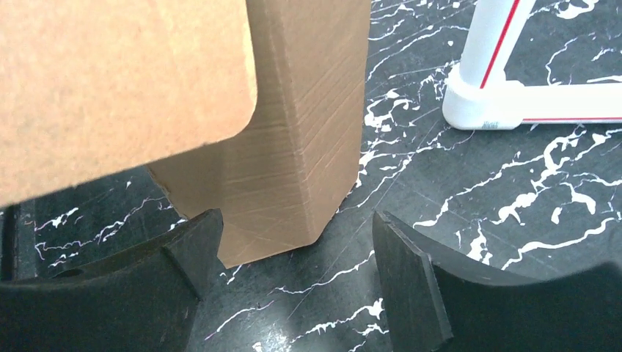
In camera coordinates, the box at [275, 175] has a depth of fifteen centimetres.
